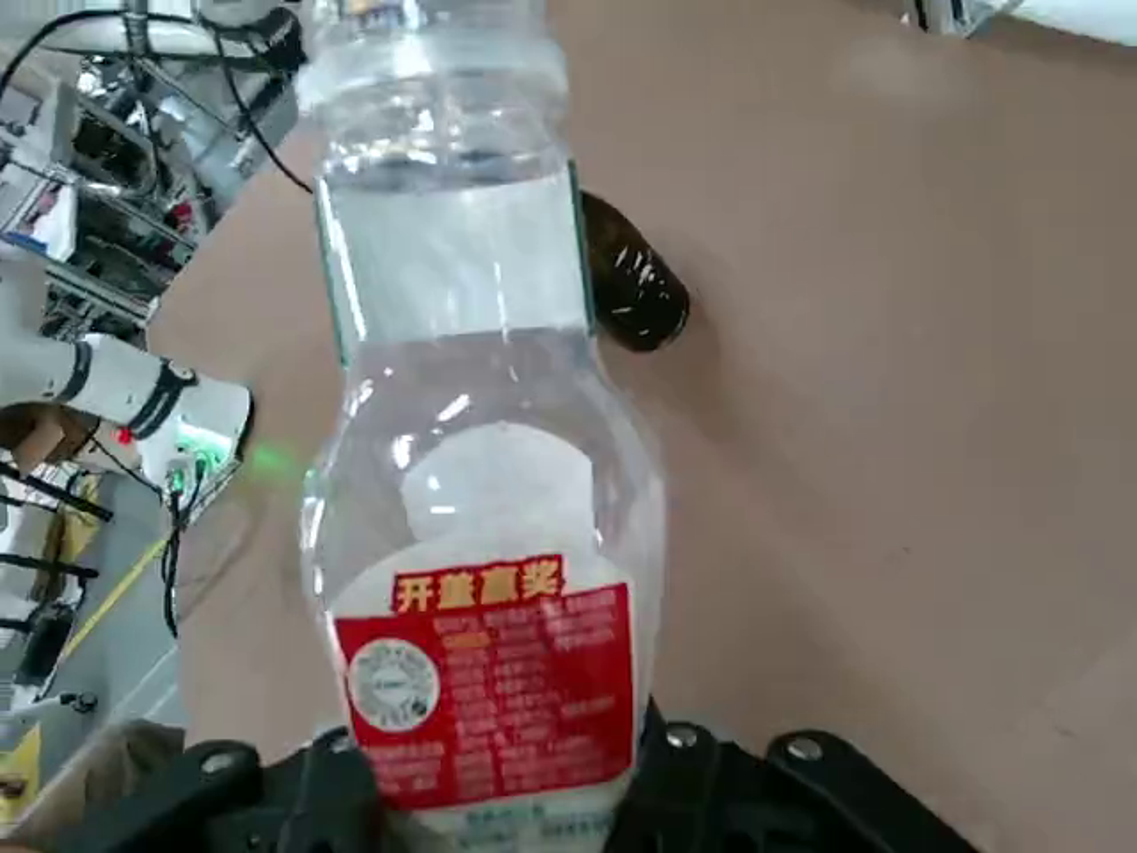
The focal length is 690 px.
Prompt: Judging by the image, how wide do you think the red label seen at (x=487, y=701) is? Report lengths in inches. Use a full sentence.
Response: From the image, the width of the red label seen at (x=487, y=701) is estimated at 1.5 inches.

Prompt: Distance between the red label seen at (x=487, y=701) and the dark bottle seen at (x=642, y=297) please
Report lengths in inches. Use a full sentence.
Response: The direct distance between the red label seen at (x=487, y=701) and the dark bottle seen at (x=642, y=297) works out to 21.8 inches.

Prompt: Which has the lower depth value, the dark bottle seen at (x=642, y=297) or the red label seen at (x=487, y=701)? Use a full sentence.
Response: Of the red label seen at (x=487, y=701) and the dark bottle seen at (x=642, y=297), the one nearer the lens is the red label.

